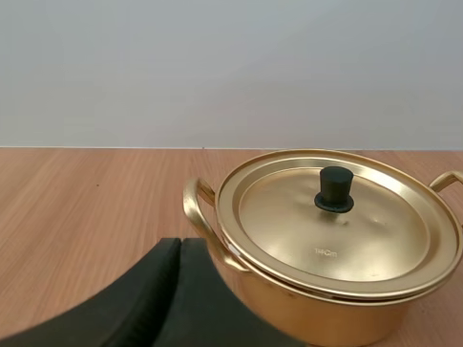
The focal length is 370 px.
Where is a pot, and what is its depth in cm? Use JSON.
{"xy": [327, 242], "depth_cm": 23.6}
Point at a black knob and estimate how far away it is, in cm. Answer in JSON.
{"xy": [334, 199], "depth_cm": 25.8}
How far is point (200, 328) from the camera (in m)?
0.062
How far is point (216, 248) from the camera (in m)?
0.242
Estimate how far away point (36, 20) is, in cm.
41.8
